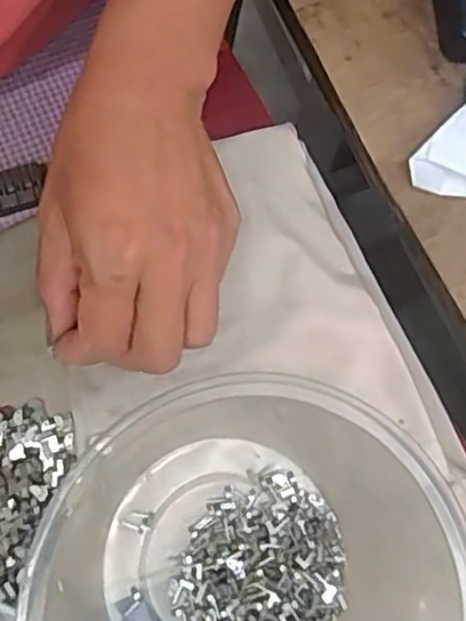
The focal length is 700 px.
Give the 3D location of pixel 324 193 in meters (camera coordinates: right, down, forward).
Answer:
(0.045, -0.059, 0.342)

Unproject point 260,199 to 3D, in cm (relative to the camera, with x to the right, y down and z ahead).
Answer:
(1.3, -5.4, 33.1)

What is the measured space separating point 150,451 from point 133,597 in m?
0.056

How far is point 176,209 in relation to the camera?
0.839 ft

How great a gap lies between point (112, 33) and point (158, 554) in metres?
0.209

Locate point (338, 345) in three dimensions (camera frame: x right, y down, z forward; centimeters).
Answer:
(4.5, 1.3, 31.0)

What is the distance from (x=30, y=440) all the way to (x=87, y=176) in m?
0.115

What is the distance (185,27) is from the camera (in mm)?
266

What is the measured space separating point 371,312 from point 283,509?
9.2 cm

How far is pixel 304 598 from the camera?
301 millimetres

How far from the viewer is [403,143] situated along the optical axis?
1.031 feet

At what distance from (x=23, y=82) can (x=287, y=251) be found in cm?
15.3

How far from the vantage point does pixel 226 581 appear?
30.1 centimetres

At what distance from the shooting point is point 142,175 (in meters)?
0.252

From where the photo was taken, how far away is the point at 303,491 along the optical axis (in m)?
0.312

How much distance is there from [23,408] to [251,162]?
15.2 cm

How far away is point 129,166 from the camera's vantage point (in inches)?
9.88

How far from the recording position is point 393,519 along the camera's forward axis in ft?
1.001
